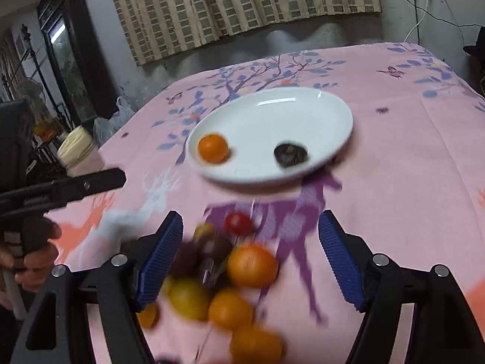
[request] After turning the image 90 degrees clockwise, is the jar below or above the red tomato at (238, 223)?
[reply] above
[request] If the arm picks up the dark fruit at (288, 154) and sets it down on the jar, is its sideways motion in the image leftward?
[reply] yes
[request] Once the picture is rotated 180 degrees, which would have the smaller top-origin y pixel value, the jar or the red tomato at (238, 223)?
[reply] the red tomato
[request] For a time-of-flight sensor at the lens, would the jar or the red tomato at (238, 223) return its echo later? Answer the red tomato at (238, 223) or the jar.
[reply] the jar
